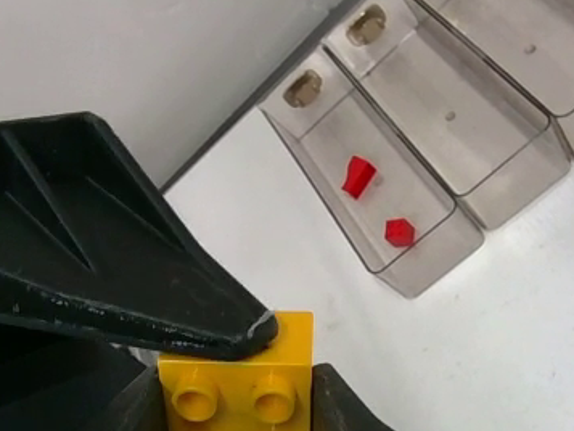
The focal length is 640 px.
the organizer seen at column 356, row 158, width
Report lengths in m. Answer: 0.09 meters
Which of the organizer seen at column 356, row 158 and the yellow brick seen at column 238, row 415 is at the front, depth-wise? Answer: the yellow brick
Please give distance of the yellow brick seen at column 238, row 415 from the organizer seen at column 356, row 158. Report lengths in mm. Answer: 451 millimeters
